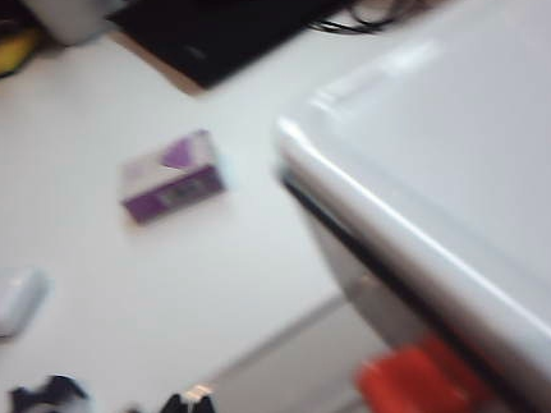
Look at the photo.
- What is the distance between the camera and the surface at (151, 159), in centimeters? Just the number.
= 43.0
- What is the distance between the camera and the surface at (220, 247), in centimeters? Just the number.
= 37.5
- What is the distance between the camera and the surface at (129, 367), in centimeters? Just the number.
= 32.5
